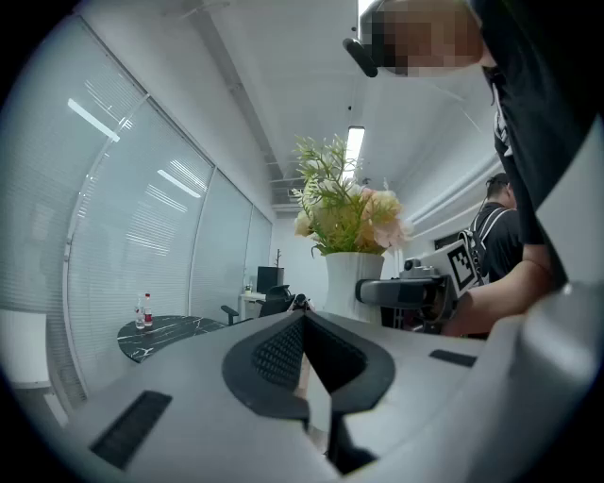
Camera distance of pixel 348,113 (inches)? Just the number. 61.3
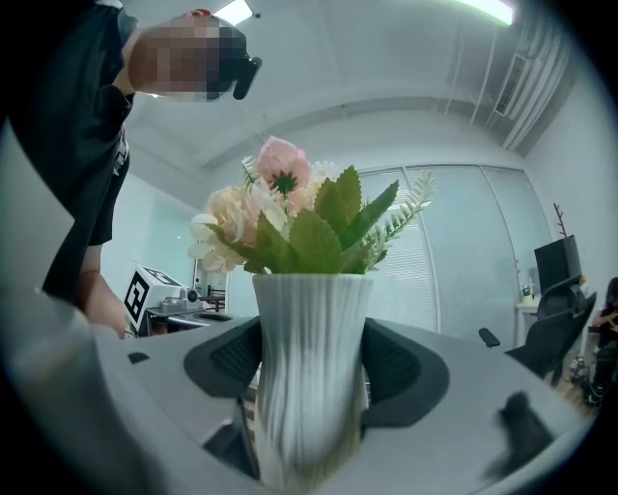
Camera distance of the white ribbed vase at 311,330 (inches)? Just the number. 2.6
